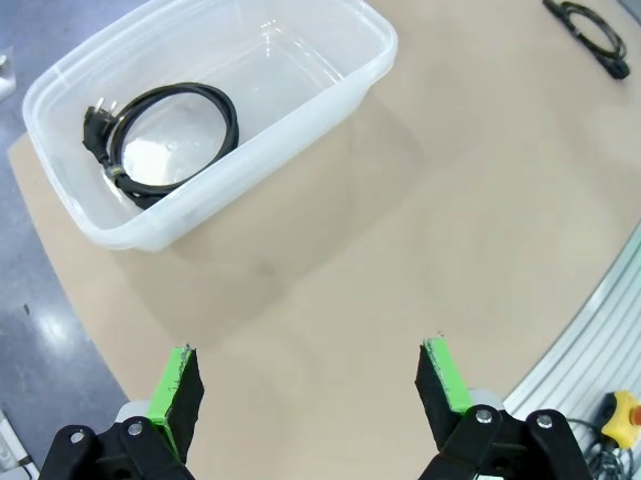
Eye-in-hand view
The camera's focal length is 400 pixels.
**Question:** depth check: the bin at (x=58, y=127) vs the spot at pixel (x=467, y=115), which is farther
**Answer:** spot at pixel (x=467, y=115)

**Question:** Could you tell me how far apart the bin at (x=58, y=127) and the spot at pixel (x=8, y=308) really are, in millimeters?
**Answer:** 1269

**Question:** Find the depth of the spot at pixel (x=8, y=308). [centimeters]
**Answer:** 115.3

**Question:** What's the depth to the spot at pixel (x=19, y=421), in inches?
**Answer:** 41.1

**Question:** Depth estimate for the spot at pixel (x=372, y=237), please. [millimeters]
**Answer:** 407

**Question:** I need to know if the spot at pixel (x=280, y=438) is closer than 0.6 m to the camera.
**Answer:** yes

